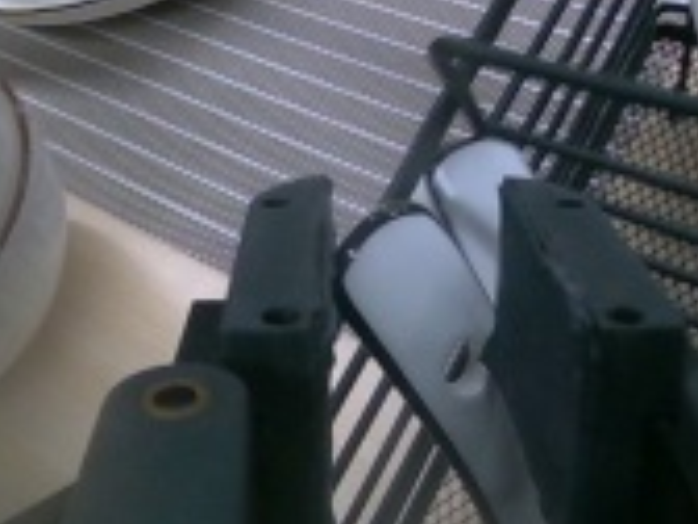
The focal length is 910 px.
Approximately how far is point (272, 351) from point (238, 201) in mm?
221

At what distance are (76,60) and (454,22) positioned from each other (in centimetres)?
14.4

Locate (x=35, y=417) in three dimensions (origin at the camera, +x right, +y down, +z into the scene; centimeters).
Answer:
(-9.3, 4.6, 26.9)

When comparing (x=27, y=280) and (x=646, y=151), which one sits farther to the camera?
(x=646, y=151)

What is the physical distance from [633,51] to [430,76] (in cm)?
6.6

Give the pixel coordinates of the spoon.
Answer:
(438,301)

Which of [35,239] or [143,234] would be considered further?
[143,234]

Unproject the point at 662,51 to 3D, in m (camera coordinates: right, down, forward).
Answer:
(0.102, -0.068, 0.289)

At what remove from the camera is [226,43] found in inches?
12.92

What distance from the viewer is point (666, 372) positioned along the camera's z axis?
0.247 feet

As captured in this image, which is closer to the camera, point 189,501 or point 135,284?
point 189,501

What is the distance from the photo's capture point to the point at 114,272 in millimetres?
289

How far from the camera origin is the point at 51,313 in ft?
0.938

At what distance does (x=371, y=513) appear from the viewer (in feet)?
0.775

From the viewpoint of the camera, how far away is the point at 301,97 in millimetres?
309

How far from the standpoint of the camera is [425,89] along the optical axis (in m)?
0.300

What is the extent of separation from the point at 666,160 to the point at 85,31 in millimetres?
221

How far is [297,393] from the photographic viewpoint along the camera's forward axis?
77mm
